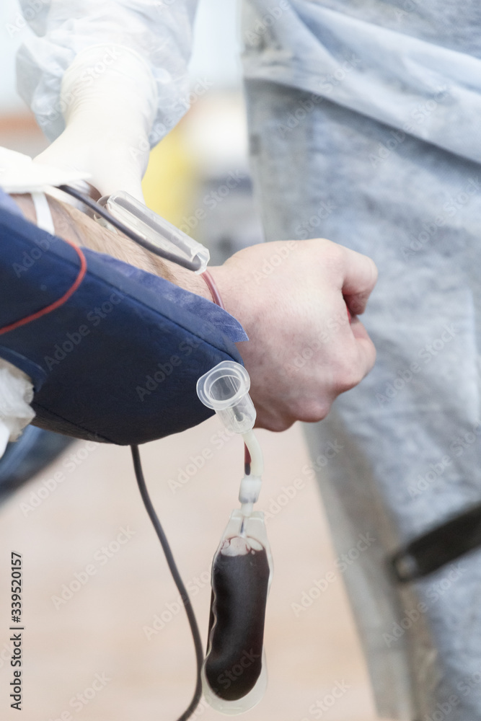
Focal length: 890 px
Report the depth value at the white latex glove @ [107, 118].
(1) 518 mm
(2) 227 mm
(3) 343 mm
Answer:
1
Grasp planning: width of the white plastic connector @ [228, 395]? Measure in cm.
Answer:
2.2 cm
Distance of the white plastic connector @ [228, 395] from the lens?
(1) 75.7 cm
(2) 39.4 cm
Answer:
2
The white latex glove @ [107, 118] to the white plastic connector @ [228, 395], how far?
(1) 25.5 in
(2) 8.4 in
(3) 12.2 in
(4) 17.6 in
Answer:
2
